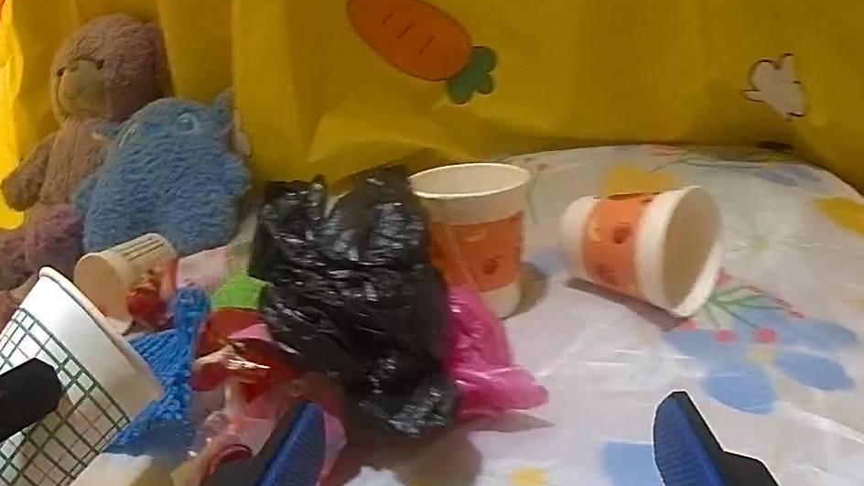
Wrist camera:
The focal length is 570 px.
<question>If the orange paper cup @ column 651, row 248 were pushed a little toward the right edge of the frame, would it get farther from the centre?</question>
<answer>yes</answer>
<question>Would cropping away the right half of the photo leave the orange paper cup in it?</question>
<answer>no</answer>
